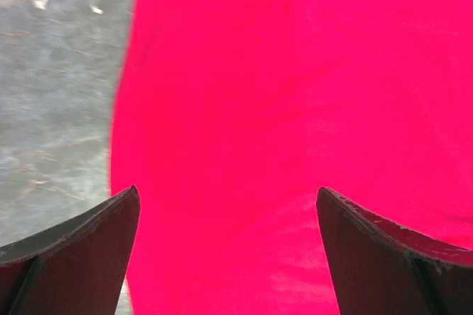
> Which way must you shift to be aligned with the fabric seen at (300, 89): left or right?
Right, I think.
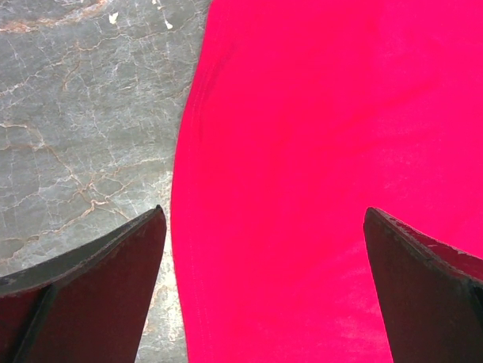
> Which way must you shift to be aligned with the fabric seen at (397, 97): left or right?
Right, I think.
